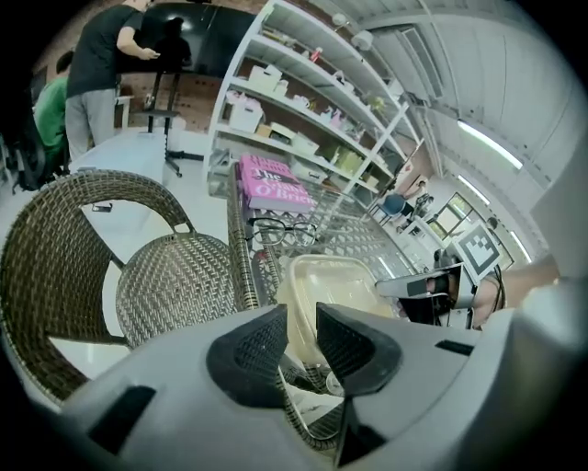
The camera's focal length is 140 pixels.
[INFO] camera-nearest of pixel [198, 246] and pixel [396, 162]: pixel [198, 246]
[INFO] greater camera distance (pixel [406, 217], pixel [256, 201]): pixel [406, 217]
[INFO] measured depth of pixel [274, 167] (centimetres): 38
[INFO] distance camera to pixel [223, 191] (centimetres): 117
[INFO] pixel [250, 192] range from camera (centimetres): 25
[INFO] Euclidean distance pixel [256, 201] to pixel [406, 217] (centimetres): 470
